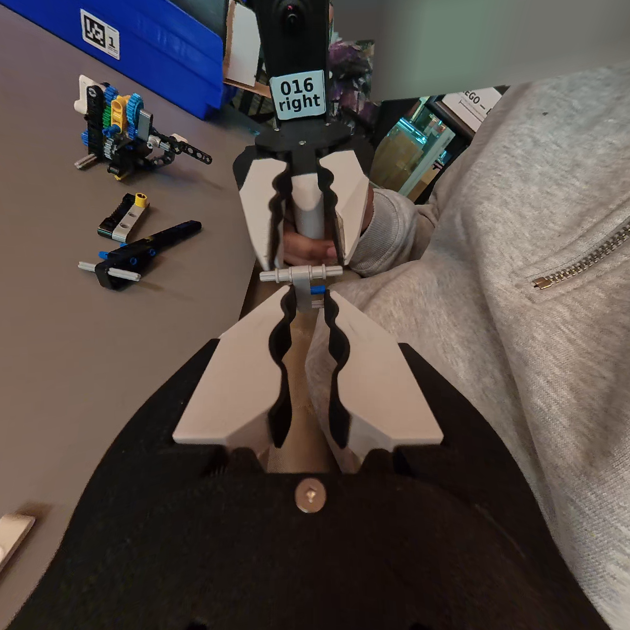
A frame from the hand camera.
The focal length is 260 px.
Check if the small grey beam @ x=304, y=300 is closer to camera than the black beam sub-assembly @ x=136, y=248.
yes

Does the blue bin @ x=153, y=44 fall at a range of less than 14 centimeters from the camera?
no

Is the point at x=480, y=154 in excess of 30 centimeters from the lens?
no

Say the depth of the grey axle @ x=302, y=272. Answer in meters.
0.128

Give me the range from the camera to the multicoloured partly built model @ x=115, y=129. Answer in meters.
0.207

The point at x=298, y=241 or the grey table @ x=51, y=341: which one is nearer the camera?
grey table @ x=51, y=341

